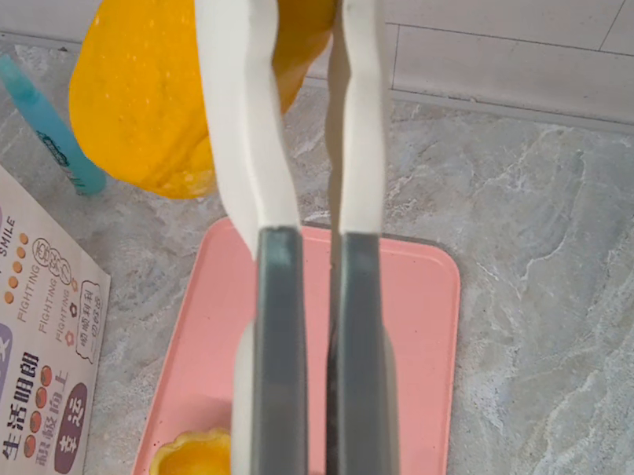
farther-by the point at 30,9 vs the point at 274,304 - 630 millimetres.
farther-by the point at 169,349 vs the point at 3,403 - 131 millimetres.
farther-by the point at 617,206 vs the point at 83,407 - 85 millimetres.
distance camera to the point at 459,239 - 554 millimetres.
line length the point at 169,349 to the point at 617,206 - 481 millimetres.
